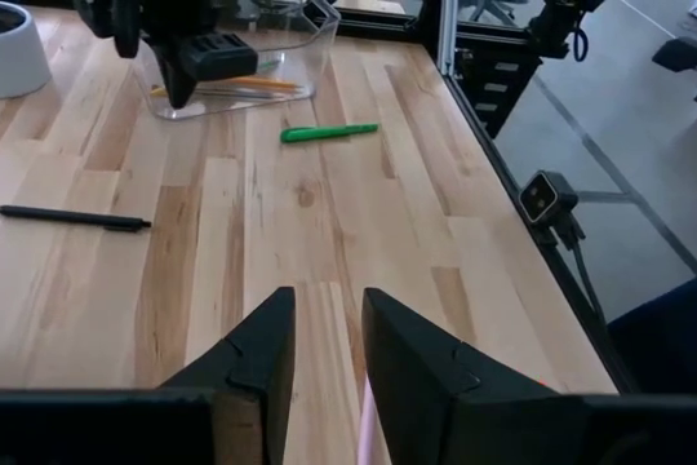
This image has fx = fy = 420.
- claw tip to the black pen distance: 34.0 centimetres.
